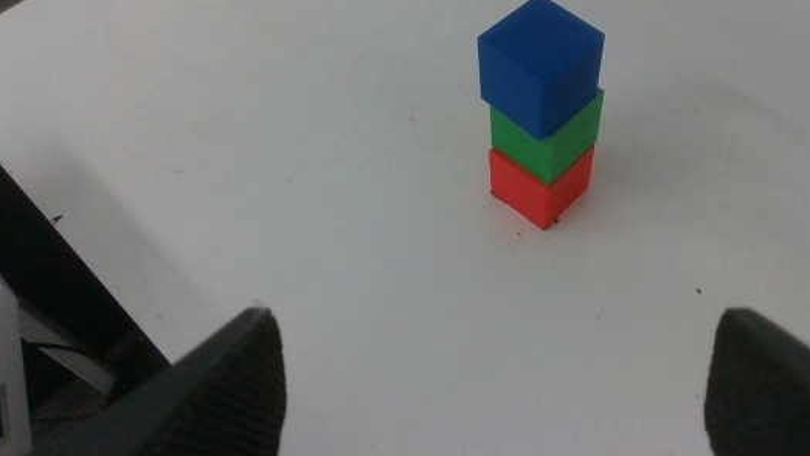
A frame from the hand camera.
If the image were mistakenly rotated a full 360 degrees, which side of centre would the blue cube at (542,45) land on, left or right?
right
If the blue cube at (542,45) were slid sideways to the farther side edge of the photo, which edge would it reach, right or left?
left
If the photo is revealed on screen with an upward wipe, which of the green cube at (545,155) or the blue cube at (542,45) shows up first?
the green cube
